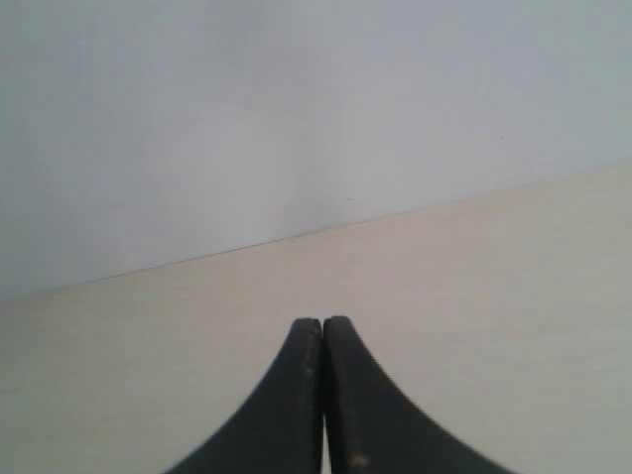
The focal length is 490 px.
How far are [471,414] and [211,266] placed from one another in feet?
1.509

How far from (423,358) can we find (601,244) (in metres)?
0.237

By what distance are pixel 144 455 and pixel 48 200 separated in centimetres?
42.4

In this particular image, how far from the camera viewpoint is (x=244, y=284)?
70.6cm

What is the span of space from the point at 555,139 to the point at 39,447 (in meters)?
0.727

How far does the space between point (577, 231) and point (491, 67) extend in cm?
21.4

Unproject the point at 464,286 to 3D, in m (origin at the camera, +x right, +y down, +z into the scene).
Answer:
(0.170, 0.056, 0.562)

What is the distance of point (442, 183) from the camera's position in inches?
26.77

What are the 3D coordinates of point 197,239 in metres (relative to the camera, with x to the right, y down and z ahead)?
(-0.186, 0.004, 0.773)

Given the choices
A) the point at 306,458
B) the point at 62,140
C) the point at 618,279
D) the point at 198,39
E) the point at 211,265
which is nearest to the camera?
the point at 306,458

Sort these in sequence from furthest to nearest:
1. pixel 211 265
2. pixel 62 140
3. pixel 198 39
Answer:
pixel 211 265, pixel 62 140, pixel 198 39

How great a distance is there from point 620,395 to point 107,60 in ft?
2.111

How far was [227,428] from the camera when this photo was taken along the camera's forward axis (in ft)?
0.244

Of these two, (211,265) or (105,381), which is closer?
(105,381)

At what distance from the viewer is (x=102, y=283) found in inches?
32.91

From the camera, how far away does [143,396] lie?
1.948 ft

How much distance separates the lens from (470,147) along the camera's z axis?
64.0 centimetres

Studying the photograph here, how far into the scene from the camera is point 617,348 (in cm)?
44.4

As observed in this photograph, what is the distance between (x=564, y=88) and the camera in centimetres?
58.3

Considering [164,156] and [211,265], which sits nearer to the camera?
[164,156]

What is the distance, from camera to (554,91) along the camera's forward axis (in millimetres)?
587

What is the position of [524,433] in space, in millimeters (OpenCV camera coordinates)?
(172, 162, 414)

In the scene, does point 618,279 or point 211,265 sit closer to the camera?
point 618,279
